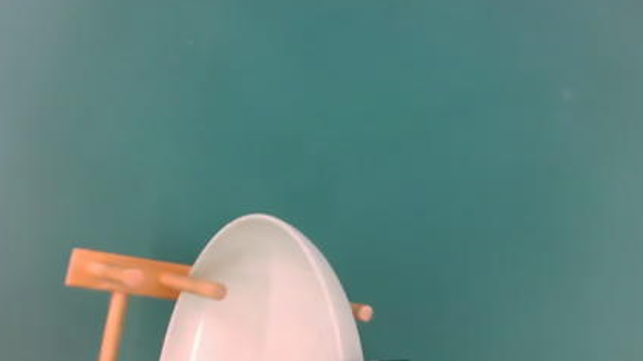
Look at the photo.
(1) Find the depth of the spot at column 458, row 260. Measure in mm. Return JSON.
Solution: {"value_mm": 513}
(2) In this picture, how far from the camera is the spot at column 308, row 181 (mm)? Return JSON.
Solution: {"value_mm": 501}
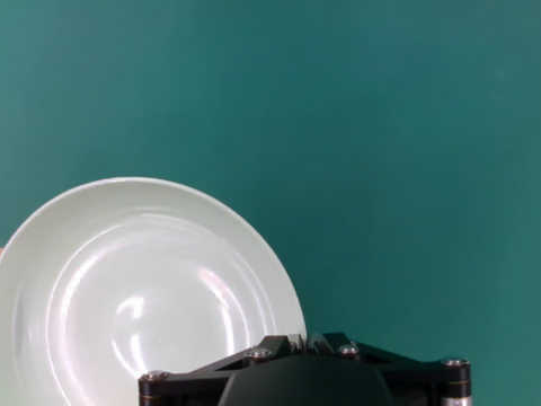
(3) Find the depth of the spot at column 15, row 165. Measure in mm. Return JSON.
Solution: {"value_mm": 431}
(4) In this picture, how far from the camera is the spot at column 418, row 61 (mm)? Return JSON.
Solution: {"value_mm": 420}
